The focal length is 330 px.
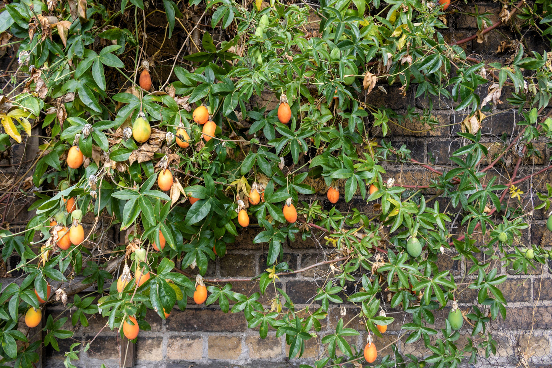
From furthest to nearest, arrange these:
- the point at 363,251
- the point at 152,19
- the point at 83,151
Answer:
the point at 152,19 > the point at 363,251 > the point at 83,151

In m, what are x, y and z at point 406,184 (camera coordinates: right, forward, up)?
(0.50, 1.27, 0.00)

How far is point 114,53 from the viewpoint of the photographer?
1009mm

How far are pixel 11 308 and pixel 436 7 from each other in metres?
1.53

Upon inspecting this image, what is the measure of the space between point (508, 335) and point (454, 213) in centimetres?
55

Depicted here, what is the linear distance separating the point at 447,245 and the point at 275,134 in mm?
647

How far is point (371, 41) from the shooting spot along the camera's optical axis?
0.95 metres

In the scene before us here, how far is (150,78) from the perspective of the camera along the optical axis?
3.34ft

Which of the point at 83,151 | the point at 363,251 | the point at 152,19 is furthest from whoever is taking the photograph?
the point at 152,19

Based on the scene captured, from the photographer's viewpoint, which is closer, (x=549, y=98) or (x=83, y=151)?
(x=83, y=151)

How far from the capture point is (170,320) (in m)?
1.30

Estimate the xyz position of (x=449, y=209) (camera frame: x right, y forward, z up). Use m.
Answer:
(0.67, 1.30, -0.10)

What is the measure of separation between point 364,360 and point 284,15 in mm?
1198

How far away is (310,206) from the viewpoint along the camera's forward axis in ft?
3.56

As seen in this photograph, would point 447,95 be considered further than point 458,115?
No

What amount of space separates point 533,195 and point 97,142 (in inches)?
59.2

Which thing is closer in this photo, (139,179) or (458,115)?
(139,179)

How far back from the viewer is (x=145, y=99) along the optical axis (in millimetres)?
886

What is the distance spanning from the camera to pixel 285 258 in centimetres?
128

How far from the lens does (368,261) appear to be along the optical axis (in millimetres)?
1013

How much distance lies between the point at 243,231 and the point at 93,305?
57 cm

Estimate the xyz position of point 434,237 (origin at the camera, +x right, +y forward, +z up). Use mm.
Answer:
(482, 1013, -163)

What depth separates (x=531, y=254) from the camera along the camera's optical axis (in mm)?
1006
